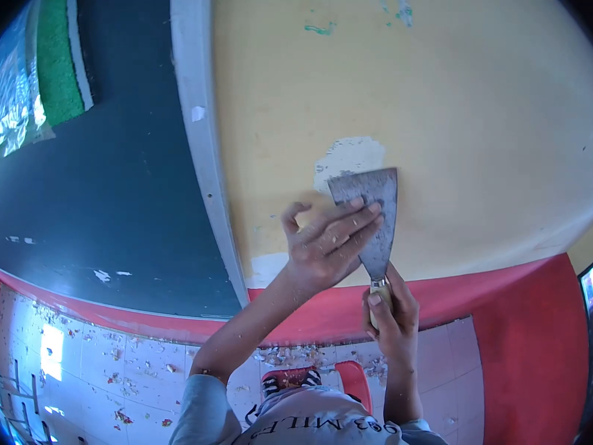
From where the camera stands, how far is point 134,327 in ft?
4.288

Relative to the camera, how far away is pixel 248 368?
54.91 inches

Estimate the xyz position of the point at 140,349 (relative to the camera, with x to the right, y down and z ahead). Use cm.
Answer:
(-125.8, 100.4, 130.4)

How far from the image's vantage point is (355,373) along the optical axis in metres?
0.916

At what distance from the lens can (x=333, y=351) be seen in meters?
1.561

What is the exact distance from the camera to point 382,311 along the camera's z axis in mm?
228

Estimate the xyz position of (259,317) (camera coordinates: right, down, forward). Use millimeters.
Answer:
(-50, 128, 286)

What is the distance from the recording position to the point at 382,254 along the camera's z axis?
23.9cm

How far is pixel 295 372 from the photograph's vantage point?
1137 millimetres

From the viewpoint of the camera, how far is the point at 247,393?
130.4 cm

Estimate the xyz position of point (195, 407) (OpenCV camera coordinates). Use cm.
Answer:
(-13.2, 24.0, 20.3)

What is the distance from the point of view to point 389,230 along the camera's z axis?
23.2 cm

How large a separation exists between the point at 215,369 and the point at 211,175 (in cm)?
29.2
